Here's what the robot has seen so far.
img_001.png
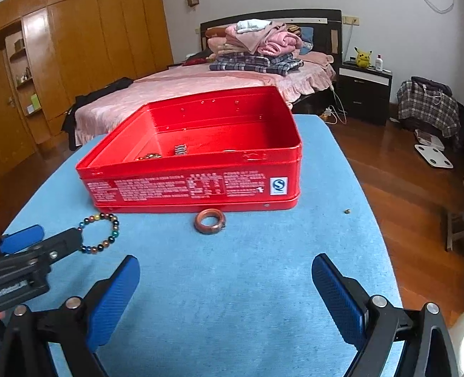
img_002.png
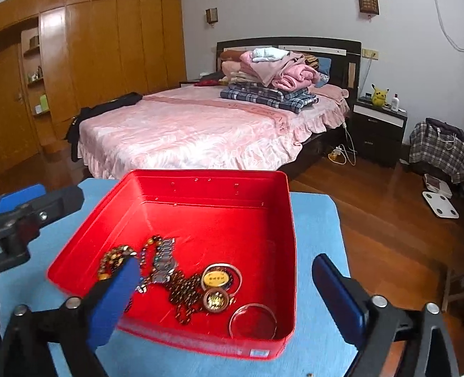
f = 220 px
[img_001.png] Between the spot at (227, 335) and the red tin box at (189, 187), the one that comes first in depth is the spot at (227, 335).
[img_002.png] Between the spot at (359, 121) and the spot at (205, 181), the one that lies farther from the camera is the spot at (359, 121).
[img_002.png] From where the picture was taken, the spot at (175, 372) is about 14.3cm away.
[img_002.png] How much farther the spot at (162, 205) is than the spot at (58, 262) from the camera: 18.3cm.
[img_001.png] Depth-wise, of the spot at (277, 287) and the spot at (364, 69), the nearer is the spot at (277, 287).
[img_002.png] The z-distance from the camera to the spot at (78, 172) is 177.6cm.
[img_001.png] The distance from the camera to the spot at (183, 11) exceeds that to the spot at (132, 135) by 216.8cm.
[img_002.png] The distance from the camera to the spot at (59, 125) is 218.1cm.
